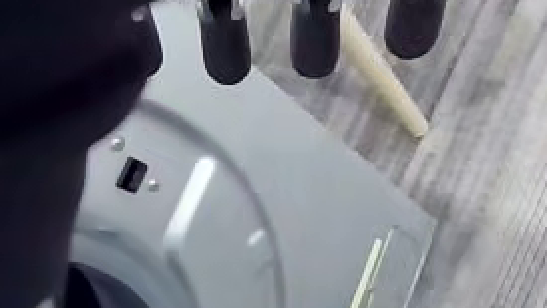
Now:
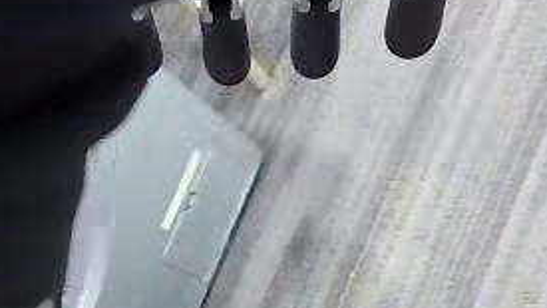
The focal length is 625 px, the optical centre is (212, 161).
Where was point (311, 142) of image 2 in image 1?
[497, 209]
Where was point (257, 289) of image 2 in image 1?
out of view
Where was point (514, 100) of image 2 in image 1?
out of view
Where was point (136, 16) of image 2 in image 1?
on the gripper
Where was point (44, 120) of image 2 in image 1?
on the gripper
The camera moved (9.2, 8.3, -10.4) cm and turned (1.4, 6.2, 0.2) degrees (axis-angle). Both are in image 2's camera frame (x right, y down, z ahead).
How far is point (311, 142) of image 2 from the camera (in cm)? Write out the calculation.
Same point in image 1: (497, 209)
Lens distortion: small
Corrected for the turn = (497, 209) rotated by (-1.4, -6.2, -0.2) degrees = (420, 221)
Shift in x = 420 - 311 = 109 px
Pixels from centre = 420 - 212 = 208 px
Depth = (focal length * move right - pixels from centre * move ahead) / shift = (625 * 9.2 - 208 * (-10.4)) / 109 = (5750 - (-2163.2)) / 109 = 7913.2 / 109 = 72.6 cm
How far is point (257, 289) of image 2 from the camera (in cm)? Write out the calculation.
Same point in image 1: out of view, so can't triangulate
Depth by eye ~ 67.2 cm
